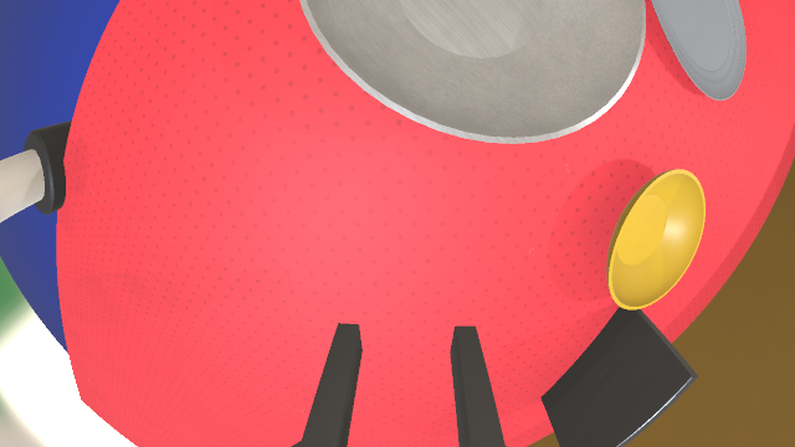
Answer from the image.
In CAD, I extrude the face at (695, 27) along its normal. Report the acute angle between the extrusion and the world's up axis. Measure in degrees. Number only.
0
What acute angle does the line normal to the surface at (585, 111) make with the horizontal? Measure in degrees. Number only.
16
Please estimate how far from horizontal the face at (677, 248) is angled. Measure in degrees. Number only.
45
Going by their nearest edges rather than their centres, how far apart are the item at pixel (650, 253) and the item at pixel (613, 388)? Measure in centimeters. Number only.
1.2
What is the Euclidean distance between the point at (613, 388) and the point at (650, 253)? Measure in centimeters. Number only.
11.5
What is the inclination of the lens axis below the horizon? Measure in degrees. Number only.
67
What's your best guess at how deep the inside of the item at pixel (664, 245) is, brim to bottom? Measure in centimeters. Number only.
2.5
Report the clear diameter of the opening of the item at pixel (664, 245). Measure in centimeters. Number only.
10.5
